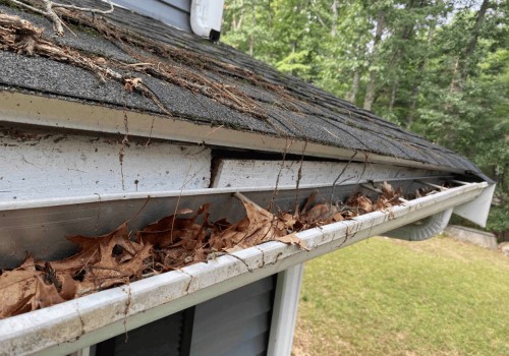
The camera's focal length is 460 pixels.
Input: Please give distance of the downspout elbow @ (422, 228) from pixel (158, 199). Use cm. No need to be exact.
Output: 80 centimeters
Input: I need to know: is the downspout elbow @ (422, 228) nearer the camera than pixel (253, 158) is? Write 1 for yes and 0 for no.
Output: 0
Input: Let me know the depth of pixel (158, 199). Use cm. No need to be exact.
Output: 48 centimeters
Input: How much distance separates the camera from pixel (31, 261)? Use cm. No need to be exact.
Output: 43 centimeters
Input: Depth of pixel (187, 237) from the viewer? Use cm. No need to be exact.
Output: 48 centimeters
